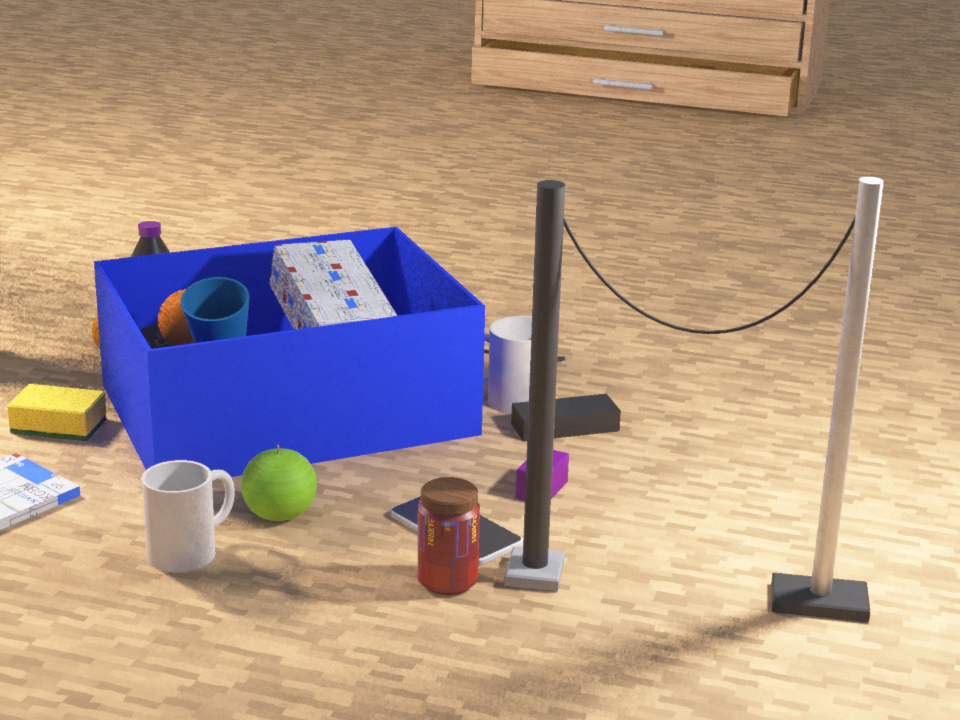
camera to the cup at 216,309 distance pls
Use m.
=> Roughly 1.95 metres from the viewpoint.
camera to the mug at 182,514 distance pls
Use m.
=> Roughly 1.68 metres from the viewpoint.
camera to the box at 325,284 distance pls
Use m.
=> Roughly 2.00 metres from the viewpoint.
